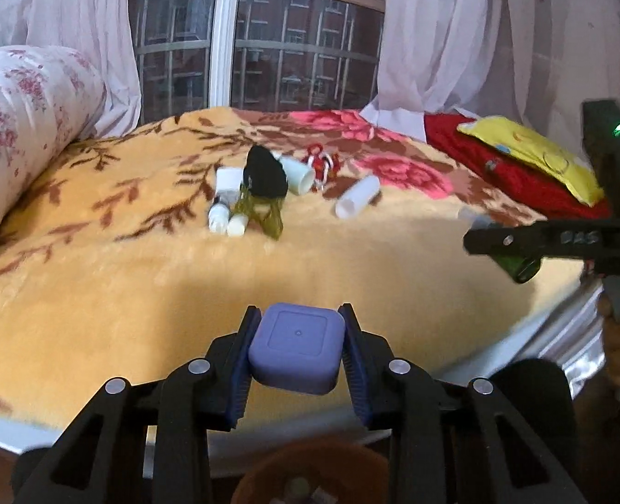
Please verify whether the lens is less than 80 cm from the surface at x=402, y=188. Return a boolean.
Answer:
true
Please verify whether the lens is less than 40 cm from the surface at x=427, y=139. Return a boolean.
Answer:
false
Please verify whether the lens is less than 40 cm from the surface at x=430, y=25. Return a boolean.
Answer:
false
